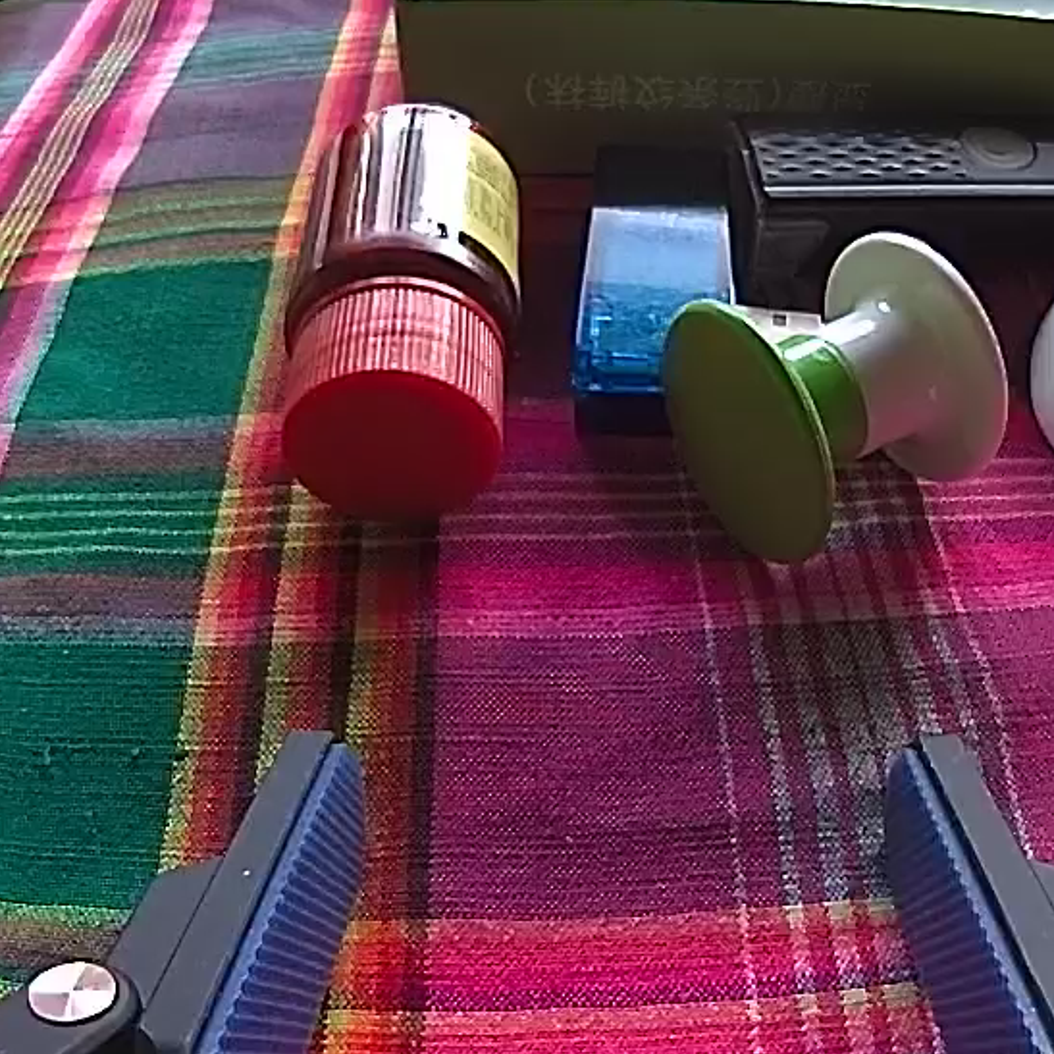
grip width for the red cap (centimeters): 2.6
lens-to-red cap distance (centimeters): 13.4
